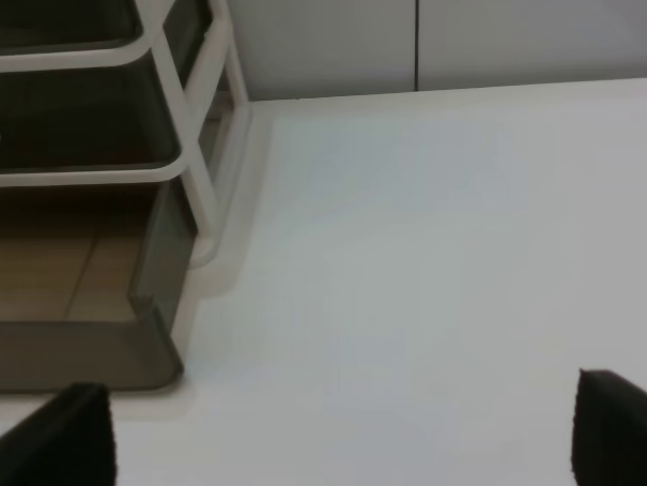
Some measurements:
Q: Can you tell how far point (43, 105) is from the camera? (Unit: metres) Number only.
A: 0.42
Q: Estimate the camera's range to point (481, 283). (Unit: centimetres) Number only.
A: 47
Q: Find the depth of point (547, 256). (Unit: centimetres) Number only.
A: 48
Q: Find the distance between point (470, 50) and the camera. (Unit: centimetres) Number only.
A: 65
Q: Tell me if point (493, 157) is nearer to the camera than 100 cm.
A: Yes.
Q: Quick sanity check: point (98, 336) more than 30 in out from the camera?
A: No.
